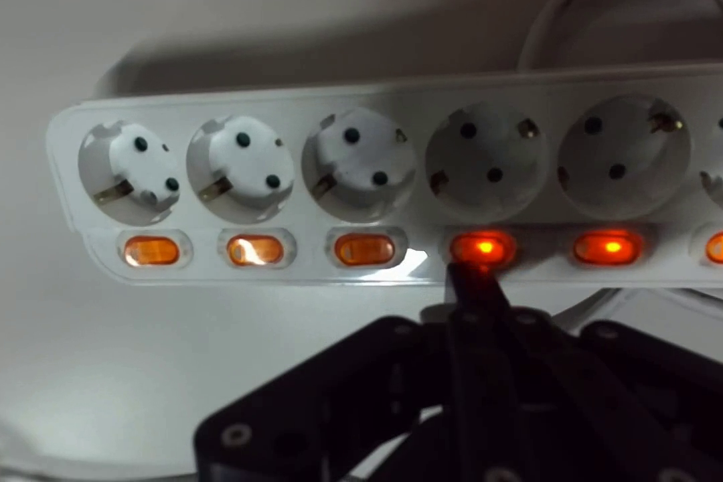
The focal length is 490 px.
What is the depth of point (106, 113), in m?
0.170
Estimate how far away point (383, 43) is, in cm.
19.2
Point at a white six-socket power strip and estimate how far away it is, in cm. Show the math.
Pixel: (652, 151)
Edge pixels: (427, 79), (427, 283)
Span in pixels = 283 - 79 = 204 px
True span: about 7.2 cm
Distance from the camera = focal length * true span / span in pixels = 490 * 7.2 / 204 = 17.3 cm
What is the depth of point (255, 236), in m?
0.183
